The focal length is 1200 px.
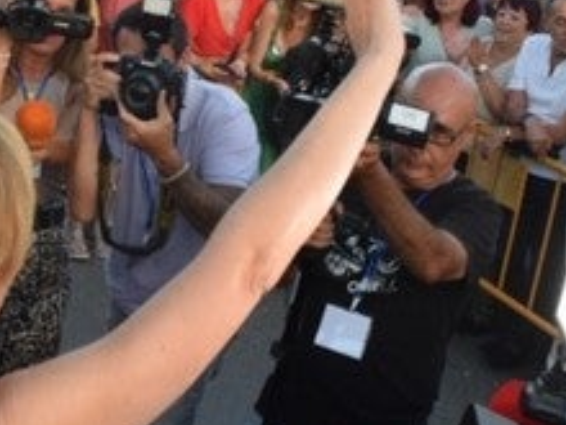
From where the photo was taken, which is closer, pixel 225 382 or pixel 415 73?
pixel 415 73

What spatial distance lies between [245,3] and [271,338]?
1.98 meters

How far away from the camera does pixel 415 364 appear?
3.11 metres

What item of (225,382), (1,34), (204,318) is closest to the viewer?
(204,318)

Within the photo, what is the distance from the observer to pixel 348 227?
3.12 meters

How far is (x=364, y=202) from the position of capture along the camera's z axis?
2.99 m

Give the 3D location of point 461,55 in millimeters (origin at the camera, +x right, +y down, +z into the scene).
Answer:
(1077, -960, 7534)

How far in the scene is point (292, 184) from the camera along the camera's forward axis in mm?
1520

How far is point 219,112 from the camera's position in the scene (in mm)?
3568

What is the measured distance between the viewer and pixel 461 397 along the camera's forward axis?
5952mm

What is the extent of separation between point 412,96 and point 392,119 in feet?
1.07

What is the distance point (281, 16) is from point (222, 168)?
3.72 meters

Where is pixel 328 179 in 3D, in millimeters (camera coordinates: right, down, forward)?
(55, -42, 1533)

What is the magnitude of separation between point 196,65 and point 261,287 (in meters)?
4.99

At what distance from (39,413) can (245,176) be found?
2.22 meters

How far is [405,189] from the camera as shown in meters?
3.13

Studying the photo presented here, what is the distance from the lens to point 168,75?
3.00m

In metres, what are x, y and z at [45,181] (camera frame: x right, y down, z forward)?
(-0.74, -0.10, 3.68)

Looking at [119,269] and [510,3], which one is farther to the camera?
[510,3]

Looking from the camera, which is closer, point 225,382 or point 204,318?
point 204,318

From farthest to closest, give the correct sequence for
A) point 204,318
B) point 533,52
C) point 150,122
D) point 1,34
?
point 533,52
point 1,34
point 150,122
point 204,318

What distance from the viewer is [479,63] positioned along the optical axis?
7.39 meters

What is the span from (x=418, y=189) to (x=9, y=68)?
1.44 metres
